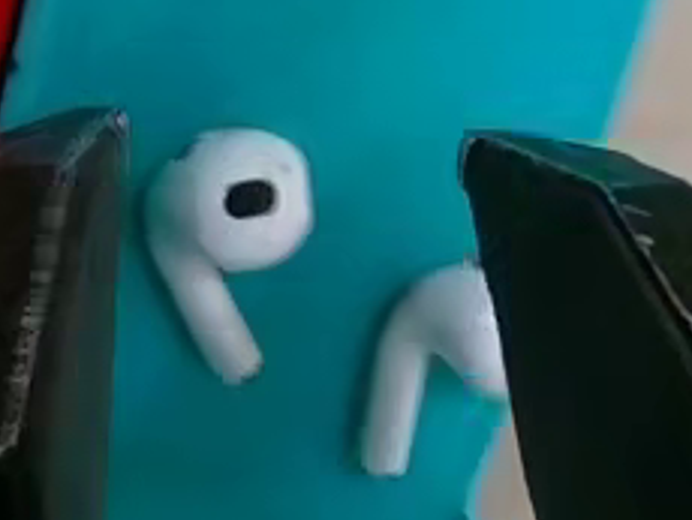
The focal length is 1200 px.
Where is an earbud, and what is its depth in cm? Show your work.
Location: (227, 211)
Endpoints: (187, 324), (259, 133)
Size in the image = √((259 − 187)² + (324 − 133)²) = 204 px
Physical size ≈ 2.2 cm
Distance from the camera = focal length × physical size / size in the image = 1200 × 2.2 / 204 = 12.9 cm
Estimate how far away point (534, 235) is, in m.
0.093
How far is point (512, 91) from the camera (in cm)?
12.9
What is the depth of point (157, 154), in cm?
12.2
